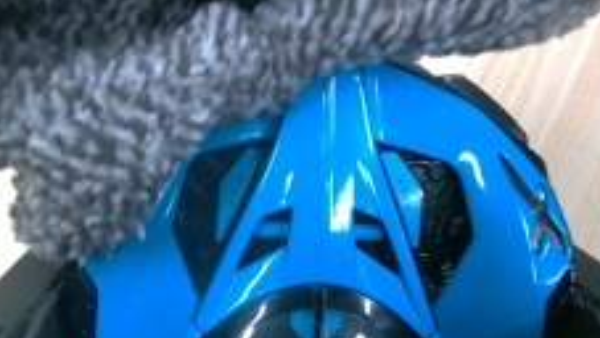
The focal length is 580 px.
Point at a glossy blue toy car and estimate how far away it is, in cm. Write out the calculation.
Position in the image: (315, 312)
Opposite edges: (78, 304), (553, 300)
Apparent span = sqrt((553 - 78)**2 + (304 - 300)**2) = 475 px
True span ~ 5.9 cm
Depth = focal length * true span / apparent span = 580 * 5.9 / 475 = 7.2 cm
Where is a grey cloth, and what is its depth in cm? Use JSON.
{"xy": [19, 43], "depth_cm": 6.3}
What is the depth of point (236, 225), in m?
0.068
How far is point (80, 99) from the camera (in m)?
0.064
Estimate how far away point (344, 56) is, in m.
0.066
